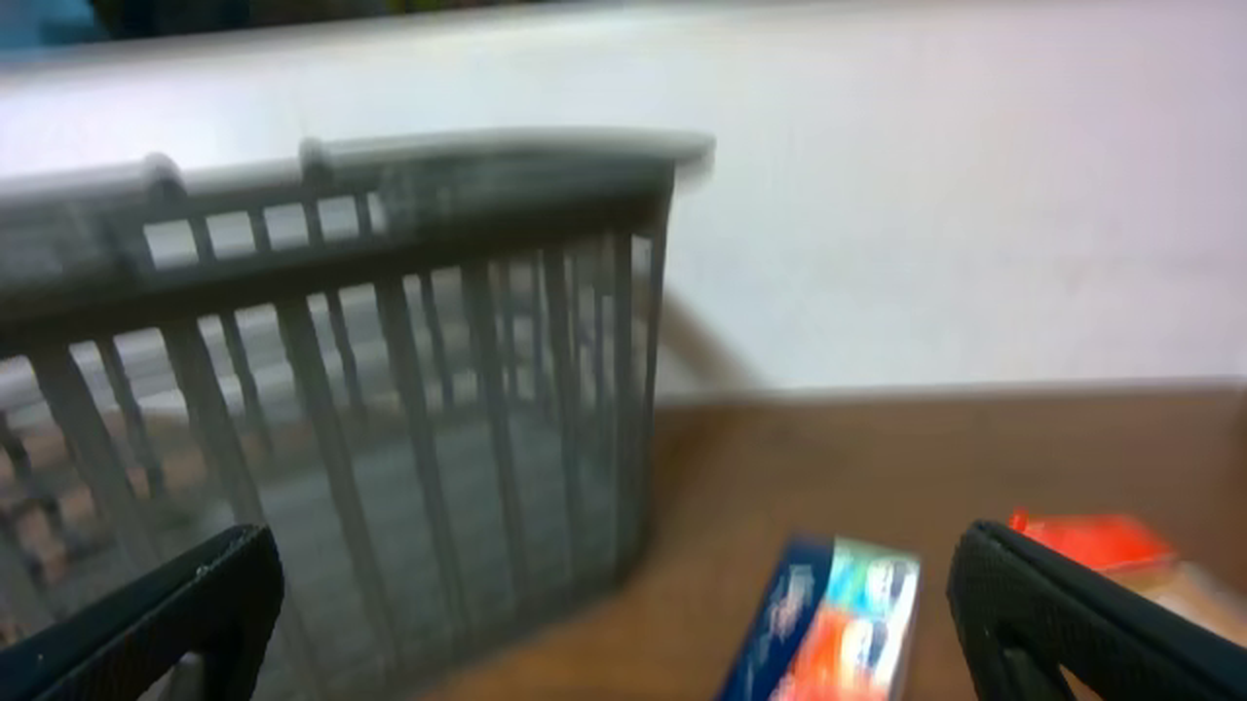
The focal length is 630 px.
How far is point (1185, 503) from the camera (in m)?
0.457
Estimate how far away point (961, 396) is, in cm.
62.6
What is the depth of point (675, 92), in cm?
56.0
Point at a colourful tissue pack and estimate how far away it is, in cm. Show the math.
Location: (825, 649)
Endpoints: (755, 620), (912, 620)
Size in the image = 912 - 755 = 157 px
Real size ~ 7.7 cm
Distance from the camera = focal length * real size / size in the image = 630 * 7.7 / 157 = 30.9 cm
